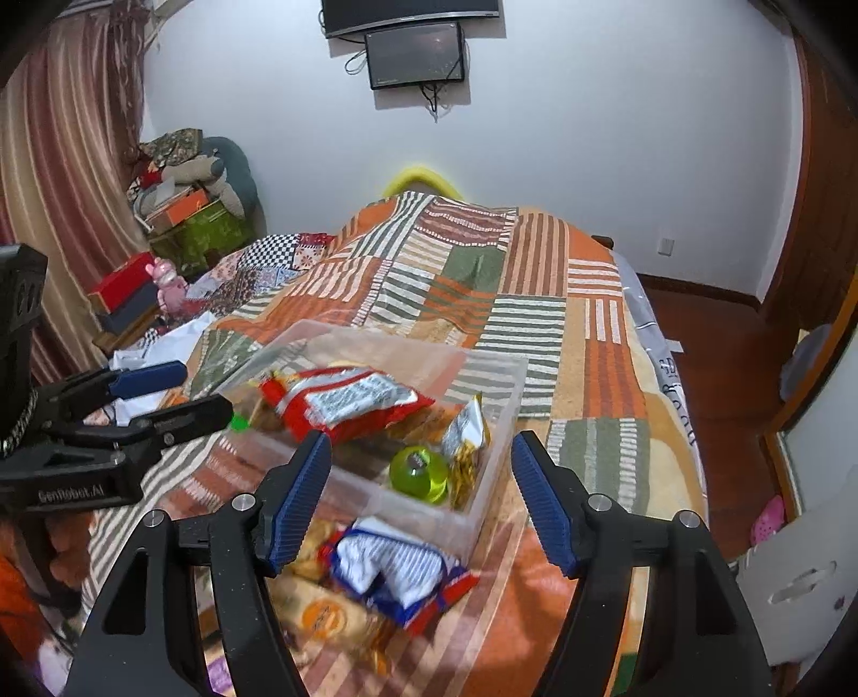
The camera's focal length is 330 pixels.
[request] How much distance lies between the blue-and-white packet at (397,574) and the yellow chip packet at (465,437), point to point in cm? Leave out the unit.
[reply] 11
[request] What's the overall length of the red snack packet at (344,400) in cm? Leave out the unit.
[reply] 13
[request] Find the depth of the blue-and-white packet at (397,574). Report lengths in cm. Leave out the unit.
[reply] 16
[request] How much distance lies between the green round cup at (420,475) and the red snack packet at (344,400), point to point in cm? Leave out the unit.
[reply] 8
